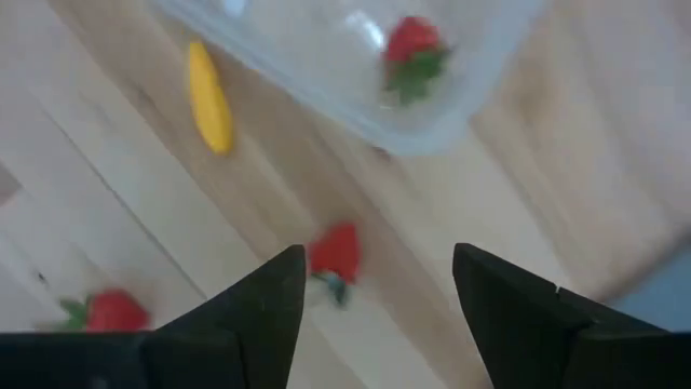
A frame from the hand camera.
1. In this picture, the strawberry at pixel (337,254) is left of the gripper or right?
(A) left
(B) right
(A)
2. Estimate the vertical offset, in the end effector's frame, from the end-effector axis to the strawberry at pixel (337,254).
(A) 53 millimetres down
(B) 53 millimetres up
(A)
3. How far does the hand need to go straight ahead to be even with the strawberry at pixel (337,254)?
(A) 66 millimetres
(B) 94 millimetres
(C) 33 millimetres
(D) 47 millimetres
(B)
